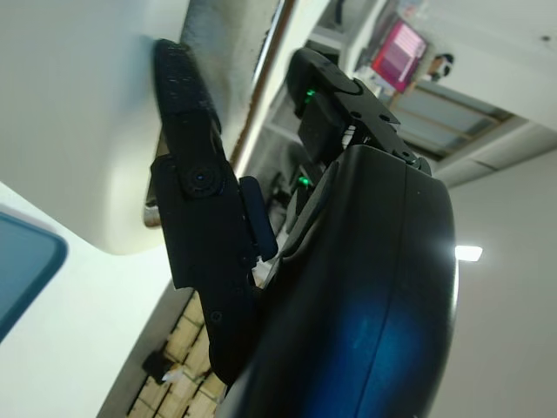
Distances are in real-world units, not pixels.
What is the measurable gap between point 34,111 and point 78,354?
459mm

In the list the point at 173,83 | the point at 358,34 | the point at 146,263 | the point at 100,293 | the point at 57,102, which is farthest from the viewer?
the point at 358,34

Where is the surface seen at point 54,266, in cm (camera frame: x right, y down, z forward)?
(-23.9, 6.7, 28.6)

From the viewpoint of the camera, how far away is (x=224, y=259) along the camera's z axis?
0.07 metres

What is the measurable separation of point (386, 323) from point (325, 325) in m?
0.01

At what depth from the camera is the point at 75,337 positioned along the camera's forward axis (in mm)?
383

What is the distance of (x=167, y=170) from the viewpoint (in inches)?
2.78

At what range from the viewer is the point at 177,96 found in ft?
0.25

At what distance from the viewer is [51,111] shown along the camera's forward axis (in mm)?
104

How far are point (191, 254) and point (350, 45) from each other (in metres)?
1.28

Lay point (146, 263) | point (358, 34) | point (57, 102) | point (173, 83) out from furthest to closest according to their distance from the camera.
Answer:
point (358, 34) > point (146, 263) > point (57, 102) > point (173, 83)

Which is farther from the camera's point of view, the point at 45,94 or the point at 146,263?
the point at 146,263

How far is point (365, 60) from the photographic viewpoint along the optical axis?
138.5cm

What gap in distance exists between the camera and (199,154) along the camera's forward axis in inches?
2.79

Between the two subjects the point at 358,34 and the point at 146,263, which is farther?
the point at 358,34

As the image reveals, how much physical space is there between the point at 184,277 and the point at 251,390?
30 millimetres

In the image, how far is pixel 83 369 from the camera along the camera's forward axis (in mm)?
444

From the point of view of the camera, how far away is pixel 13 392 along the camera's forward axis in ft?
1.03

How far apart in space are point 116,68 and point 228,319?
0.286 ft

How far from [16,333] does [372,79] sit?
75.67 inches

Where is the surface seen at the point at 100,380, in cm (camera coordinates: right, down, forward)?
(-34.5, 35.4, 52.2)

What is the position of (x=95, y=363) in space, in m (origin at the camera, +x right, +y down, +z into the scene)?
(-0.320, 0.286, 0.470)

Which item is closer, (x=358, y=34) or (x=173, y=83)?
(x=173, y=83)
